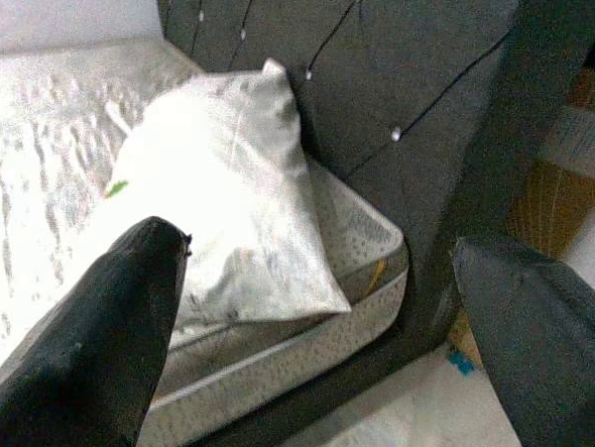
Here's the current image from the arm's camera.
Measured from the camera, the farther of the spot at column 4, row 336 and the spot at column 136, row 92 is the spot at column 136, row 92.
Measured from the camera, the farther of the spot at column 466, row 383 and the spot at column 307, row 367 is the spot at column 466, row 383.
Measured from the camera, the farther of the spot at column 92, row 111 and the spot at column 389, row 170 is the spot at column 92, row 111.
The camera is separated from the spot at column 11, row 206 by 0.739 metres.
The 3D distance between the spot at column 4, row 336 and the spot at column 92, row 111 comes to 0.694 metres.
